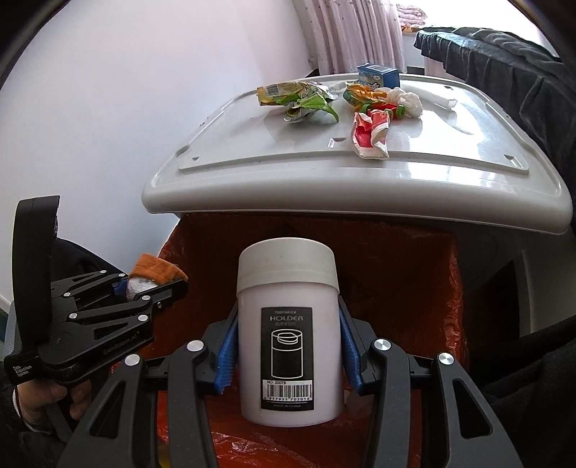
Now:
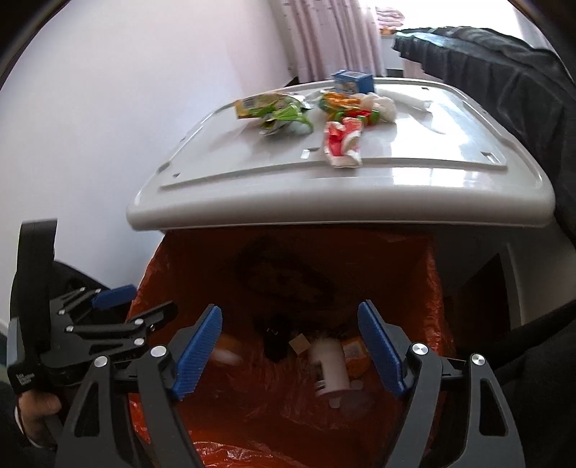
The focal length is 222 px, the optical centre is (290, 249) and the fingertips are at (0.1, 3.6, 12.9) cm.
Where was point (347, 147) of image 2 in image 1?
[375, 138]
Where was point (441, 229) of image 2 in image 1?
[463, 228]
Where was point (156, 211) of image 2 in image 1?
[173, 193]
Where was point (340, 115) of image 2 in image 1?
[367, 107]
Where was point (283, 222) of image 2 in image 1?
[307, 210]
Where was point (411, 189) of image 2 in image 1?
[436, 185]
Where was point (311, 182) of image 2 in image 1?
[337, 171]
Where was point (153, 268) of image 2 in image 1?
[167, 252]
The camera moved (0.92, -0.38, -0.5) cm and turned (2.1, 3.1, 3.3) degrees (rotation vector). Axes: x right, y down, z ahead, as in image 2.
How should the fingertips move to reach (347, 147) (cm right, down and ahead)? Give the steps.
In image 1: (375, 138)
Lens distortion: too large to triangulate
Depth by eye ≈ 18.7 cm
Right of the camera ≈ 5.3 cm
Down from the camera ≈ -9.5 cm
Offset = (right, down, depth) - fingertips = (5.3, -9.5, 18.7) - (0.1, 3.6, 12.9) = (5.2, -13.1, 5.8) cm
Would the fingertips close on that exact spot? no
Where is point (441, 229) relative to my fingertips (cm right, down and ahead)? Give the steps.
In image 1: (463, 228)
Lens distortion: too large to triangulate
Depth by eye ≈ 18.8 cm
Right of the camera ≈ 15.4 cm
Down from the camera ≈ -2.1 cm
Offset = (right, down, depth) - fingertips = (15.4, -2.1, 18.8) - (0.1, 3.6, 12.9) = (15.3, -5.7, 5.9) cm
Would the fingertips close on that exact spot? no
